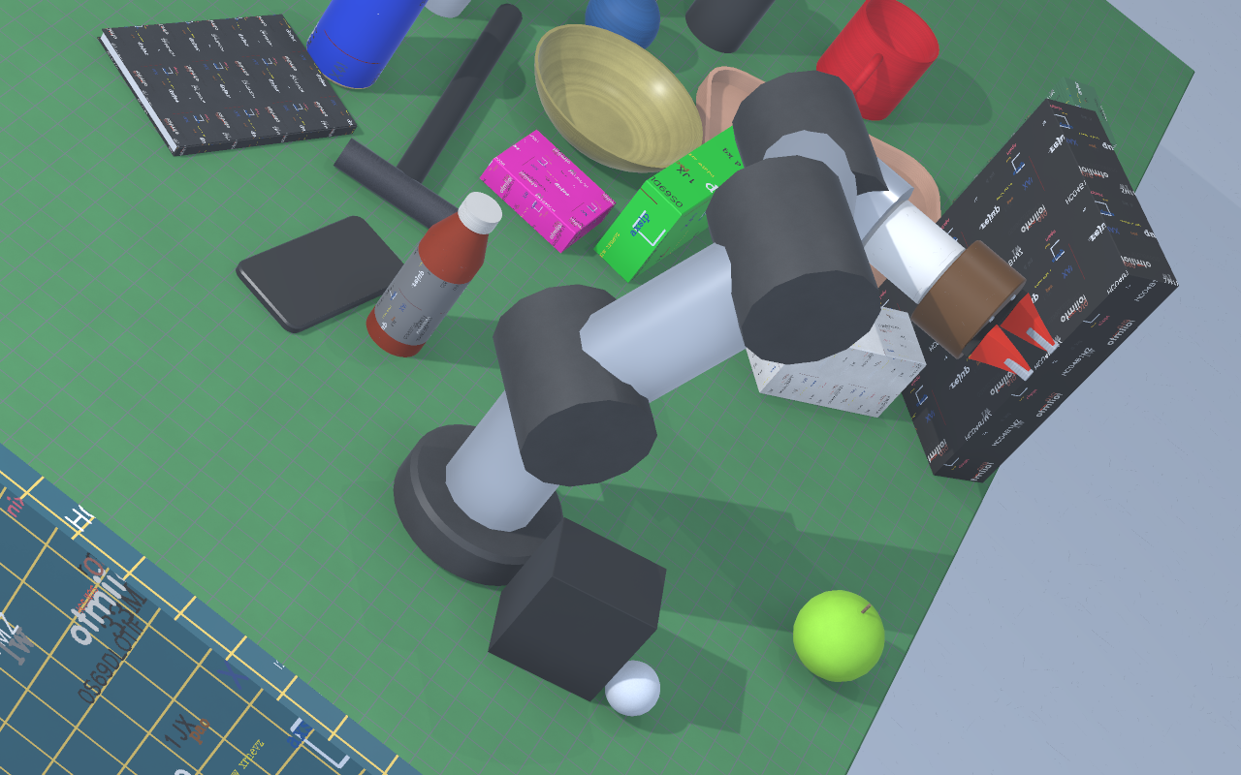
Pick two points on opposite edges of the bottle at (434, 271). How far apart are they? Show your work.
Real span ≈ 4.7 cm
Edge pixels: (411, 255), (462, 291)
Span in the image = √((462 - 411)² + (291 - 255)²) = 62 px
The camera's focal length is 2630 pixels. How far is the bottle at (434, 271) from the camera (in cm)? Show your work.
Depth = focal length · real span / span in the image = 2630 · 4.7 / 62 = 199.4 cm
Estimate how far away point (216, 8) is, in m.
2.168
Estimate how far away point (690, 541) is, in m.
2.054
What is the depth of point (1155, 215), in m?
4.509
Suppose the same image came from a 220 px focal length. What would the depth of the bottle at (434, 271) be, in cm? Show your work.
Depth = focal length · real span / span in the image = 220 · 4.7 / 62 = 16.7 cm
